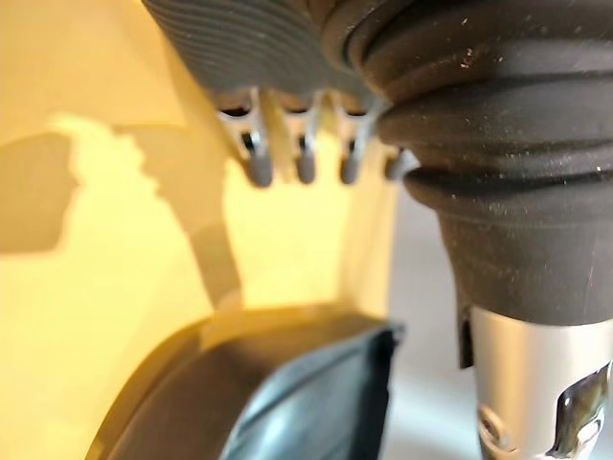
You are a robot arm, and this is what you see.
Input: From this vantage point, how far off is point (11, 106)? Round it. Write numbers in words.
Output: six centimetres
Input: Tell me how far into the scene point (371, 85) sits, measured from the camera. Round it. Write numbers in words.
Output: seven centimetres
Input: please estimate depth for point (40, 323)
Round it. Write numbers in words.
Output: seven centimetres
Input: Estimate the camera's range to point (55, 441). Round it. Write numbers in words.
Output: eight centimetres
Input: I'd like the distance from the camera to point (45, 442). Round it. Write numbers in words.
Output: seven centimetres
